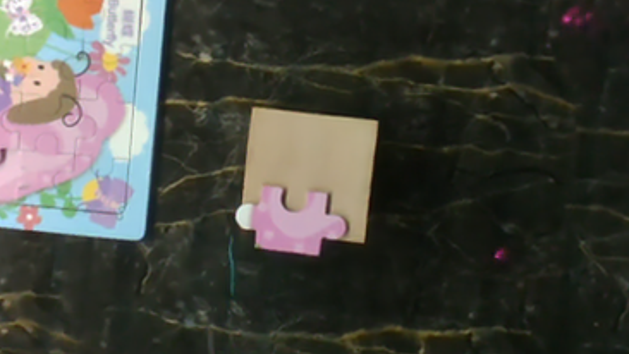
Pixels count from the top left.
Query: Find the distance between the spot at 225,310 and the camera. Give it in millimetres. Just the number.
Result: 428
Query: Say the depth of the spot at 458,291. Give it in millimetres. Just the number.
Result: 433
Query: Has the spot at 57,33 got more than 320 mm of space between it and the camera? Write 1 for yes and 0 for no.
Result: 1
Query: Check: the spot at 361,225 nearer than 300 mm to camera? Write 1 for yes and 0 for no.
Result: 0
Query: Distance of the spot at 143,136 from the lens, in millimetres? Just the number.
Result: 415
